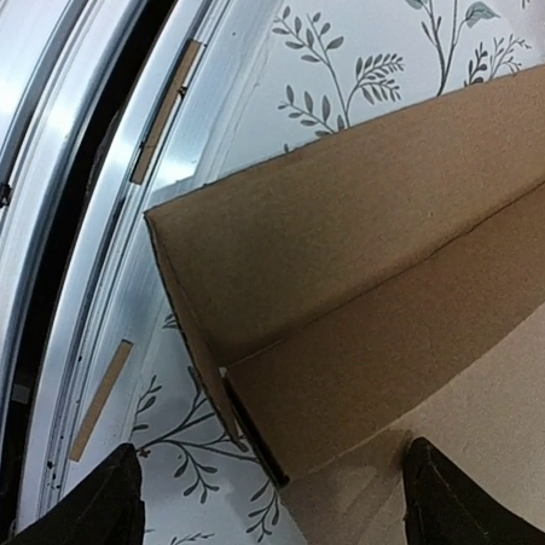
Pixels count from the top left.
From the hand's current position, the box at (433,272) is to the right.
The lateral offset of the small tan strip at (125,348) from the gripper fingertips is 2.1 inches left.
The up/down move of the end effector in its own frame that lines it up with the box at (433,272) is 0.8 inches up.
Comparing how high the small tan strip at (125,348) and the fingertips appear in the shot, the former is higher.
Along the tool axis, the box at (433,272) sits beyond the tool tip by 2.5 inches.
